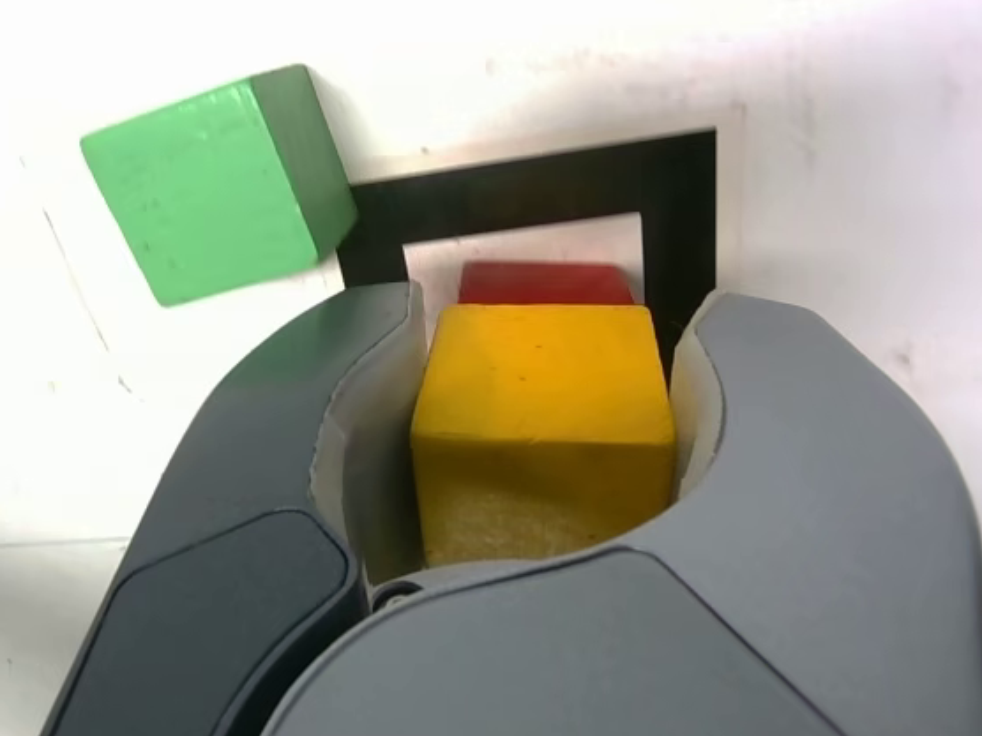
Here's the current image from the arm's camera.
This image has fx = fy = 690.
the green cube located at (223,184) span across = 2.1 in
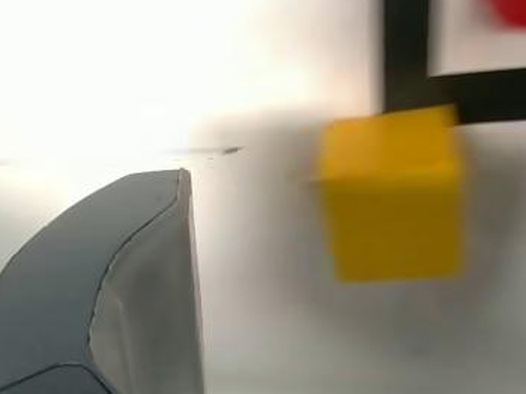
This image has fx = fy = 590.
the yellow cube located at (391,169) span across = 1.5 in
